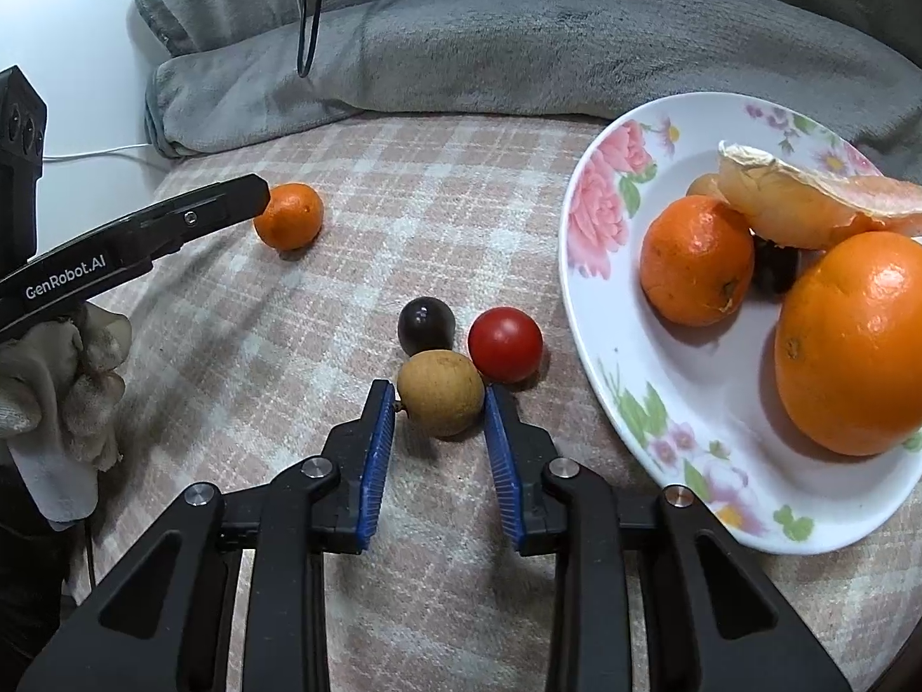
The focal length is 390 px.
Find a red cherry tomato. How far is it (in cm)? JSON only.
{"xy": [503, 339], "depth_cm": 11.6}
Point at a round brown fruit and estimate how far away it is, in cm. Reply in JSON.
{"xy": [440, 387], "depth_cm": 11.1}
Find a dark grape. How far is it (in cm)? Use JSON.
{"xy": [426, 325], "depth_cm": 13.0}
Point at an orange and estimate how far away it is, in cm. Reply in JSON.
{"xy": [698, 256], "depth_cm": 8.9}
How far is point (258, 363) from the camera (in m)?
0.166
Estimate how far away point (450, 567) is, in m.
0.103
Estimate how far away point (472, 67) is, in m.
0.183
